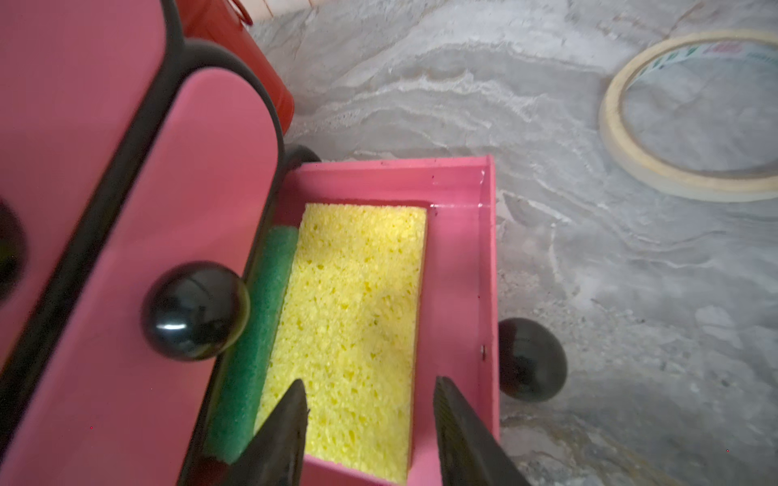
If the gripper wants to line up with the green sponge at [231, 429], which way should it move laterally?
left
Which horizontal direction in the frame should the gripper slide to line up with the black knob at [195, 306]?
left
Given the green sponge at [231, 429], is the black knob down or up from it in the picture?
up
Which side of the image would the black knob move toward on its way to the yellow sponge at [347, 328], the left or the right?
right
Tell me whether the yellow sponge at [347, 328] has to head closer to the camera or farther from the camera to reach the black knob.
closer
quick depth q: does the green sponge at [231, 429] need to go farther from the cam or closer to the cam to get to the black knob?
closer
